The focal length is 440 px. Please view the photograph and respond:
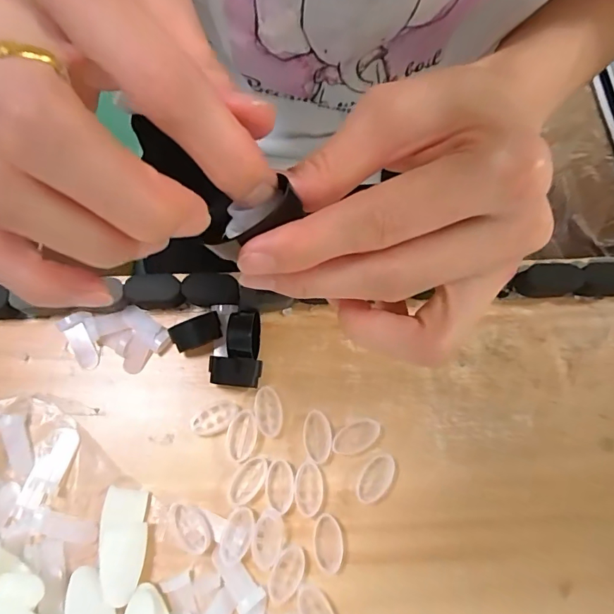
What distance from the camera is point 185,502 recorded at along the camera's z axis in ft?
0.850

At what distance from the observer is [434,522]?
0.263 m

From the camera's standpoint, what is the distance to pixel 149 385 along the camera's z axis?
11.21 inches

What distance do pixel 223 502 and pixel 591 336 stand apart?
0.883ft

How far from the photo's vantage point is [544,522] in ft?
0.868

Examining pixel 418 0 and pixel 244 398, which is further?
pixel 244 398

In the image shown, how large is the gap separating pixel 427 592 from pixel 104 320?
26.8cm

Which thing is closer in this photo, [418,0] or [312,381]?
[418,0]

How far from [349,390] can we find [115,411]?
0.155 metres

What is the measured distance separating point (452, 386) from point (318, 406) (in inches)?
3.57

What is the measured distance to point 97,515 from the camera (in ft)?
0.840

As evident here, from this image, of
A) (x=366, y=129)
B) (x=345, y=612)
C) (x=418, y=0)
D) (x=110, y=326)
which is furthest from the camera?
(x=110, y=326)

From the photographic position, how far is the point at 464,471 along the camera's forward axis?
10.79 inches

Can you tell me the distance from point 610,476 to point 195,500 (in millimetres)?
261

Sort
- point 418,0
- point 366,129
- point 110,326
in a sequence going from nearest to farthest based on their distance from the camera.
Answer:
point 366,129 → point 418,0 → point 110,326

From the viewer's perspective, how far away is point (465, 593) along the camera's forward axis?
0.252 meters

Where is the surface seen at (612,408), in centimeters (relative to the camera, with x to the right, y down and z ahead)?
(19.9, 6.7, 29.0)

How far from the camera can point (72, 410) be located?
0.275 metres

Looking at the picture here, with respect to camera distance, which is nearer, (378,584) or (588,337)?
(378,584)

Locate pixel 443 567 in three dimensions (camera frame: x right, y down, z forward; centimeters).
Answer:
(8.2, 15.8, 25.6)

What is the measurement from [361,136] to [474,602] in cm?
26.4

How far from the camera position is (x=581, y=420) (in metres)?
0.288

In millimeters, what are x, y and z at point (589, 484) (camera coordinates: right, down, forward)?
(176, 112, 274)
